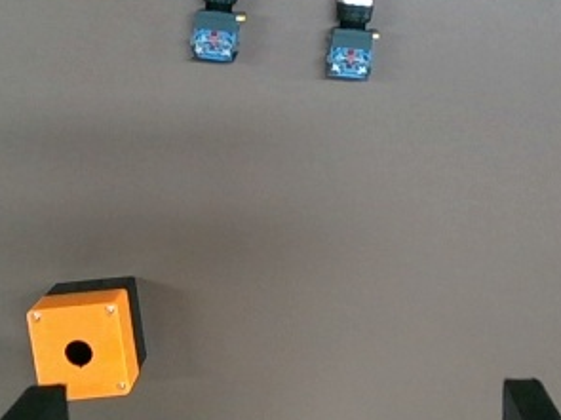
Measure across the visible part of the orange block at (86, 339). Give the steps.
Physical span ≈ 8.6 cm
Edges: (32, 347), (142, 332)
Span in the image = sqrt((142 - 32)^2 + (347 - 332)^2) = 111 px
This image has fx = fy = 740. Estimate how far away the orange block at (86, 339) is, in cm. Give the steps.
Depth = focal length * physical span / span in the image = 740 * 8.6 / 111 = 57.3 cm
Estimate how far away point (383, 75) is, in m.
0.618
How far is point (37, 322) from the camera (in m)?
0.575
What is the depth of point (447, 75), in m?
0.620
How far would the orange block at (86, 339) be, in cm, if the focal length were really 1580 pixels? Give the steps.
Depth = focal length * physical span / span in the image = 1580 * 8.6 / 111 = 122.4 cm
